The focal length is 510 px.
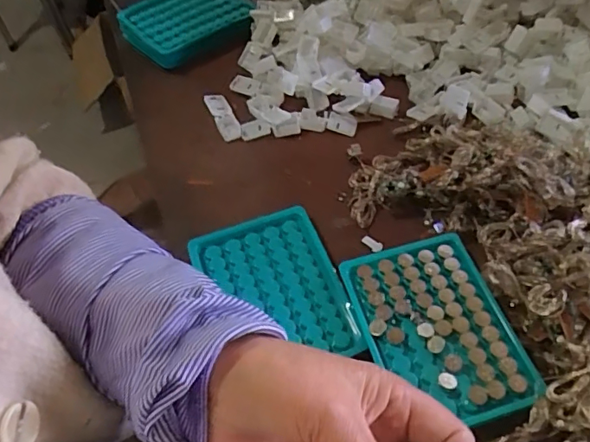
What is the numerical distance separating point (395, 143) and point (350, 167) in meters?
0.051

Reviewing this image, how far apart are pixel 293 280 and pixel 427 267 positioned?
9.9cm

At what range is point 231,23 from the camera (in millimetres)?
592

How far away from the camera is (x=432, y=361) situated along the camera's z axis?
0.327 metres

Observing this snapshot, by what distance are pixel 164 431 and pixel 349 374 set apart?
0.306 ft

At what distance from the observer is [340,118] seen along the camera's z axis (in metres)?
0.494

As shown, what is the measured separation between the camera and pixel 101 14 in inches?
73.62

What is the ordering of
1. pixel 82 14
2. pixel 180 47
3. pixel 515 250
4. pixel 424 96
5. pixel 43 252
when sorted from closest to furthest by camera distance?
pixel 43 252 → pixel 515 250 → pixel 424 96 → pixel 180 47 → pixel 82 14

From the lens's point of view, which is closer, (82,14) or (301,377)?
(301,377)

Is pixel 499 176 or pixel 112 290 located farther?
pixel 499 176

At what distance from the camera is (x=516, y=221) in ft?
1.251

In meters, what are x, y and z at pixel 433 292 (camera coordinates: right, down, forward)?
(0.098, 0.050, 0.355)

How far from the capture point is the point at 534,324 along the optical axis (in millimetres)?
329

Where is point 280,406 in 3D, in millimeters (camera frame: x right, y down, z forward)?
(-6, 81, 228)

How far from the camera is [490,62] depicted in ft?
1.672

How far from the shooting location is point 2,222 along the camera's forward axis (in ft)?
1.091

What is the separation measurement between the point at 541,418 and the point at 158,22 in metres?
0.545

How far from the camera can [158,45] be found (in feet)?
1.889

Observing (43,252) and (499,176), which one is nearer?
(43,252)

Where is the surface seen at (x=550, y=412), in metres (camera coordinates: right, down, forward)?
(0.149, 0.111, 0.290)

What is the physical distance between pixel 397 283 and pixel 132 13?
0.455 m

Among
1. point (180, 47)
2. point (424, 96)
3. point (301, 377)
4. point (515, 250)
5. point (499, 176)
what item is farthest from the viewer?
point (180, 47)

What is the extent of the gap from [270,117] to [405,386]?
0.310m
